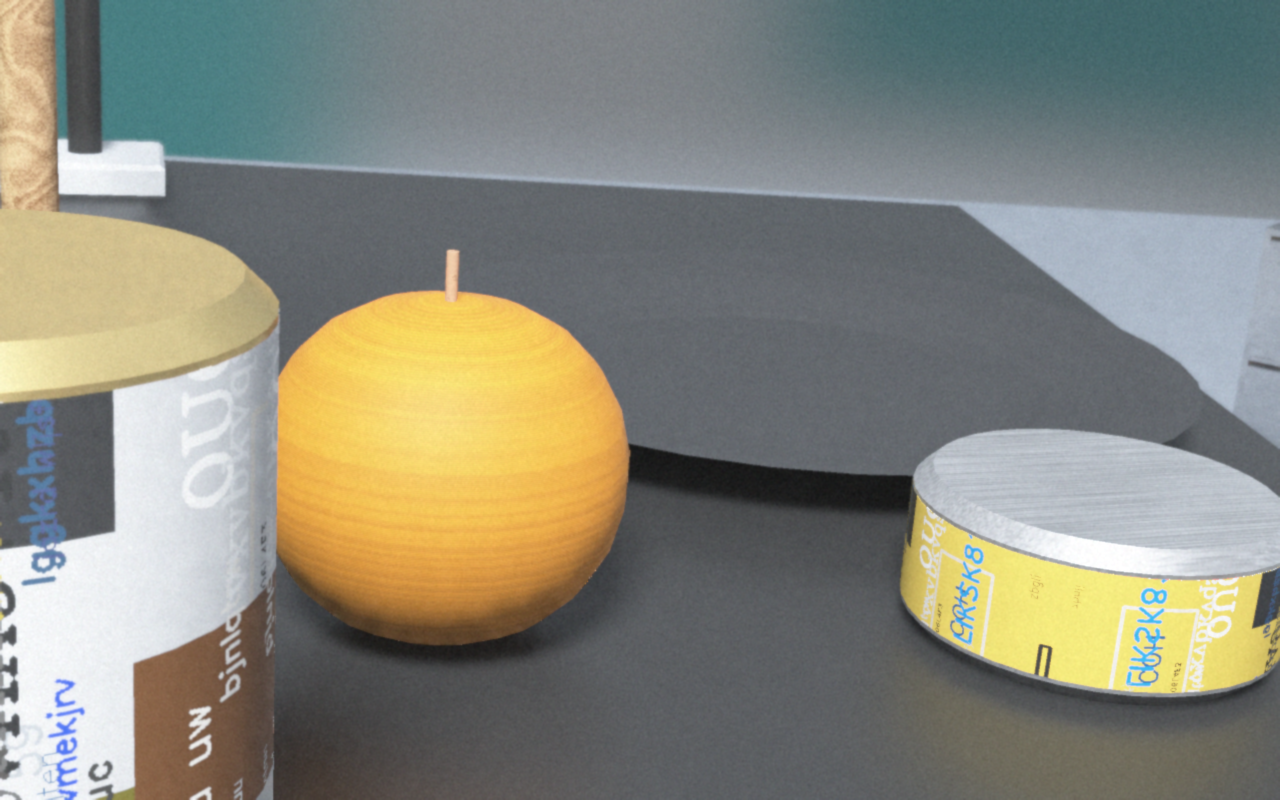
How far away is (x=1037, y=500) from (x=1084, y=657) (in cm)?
3.6

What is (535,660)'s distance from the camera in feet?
1.201

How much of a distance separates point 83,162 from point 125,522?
2.055ft

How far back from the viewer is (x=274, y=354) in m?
0.207

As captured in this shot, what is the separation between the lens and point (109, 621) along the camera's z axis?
0.613 feet

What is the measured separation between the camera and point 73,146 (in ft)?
2.585

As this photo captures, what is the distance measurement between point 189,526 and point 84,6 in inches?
25.06

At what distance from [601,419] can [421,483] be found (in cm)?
4.2

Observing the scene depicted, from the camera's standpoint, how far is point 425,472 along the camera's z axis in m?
0.331

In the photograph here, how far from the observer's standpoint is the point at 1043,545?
14.18 inches

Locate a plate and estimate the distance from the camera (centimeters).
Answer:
[837,357], 59.6 centimeters

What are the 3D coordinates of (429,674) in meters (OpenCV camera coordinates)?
(-0.043, 0.056, 0.356)

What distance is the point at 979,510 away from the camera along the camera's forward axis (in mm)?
372

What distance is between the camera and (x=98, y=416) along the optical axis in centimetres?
18.0

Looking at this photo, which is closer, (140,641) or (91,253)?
(140,641)

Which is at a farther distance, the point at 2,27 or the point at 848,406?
the point at 848,406

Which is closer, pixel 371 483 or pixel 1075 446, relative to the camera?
pixel 371 483

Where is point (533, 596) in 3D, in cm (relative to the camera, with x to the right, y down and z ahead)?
(-2.1, 3.9, 34.8)
